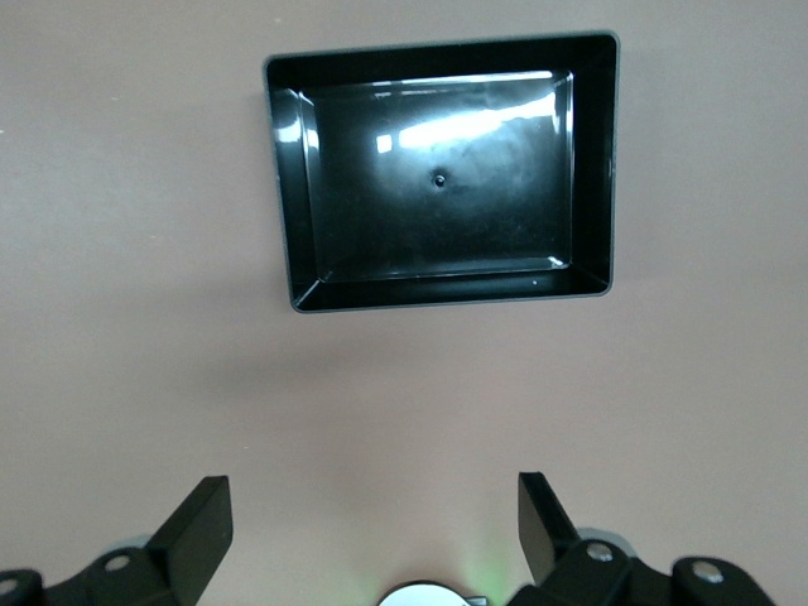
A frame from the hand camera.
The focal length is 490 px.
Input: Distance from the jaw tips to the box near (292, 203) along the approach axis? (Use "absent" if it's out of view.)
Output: 36.2 cm
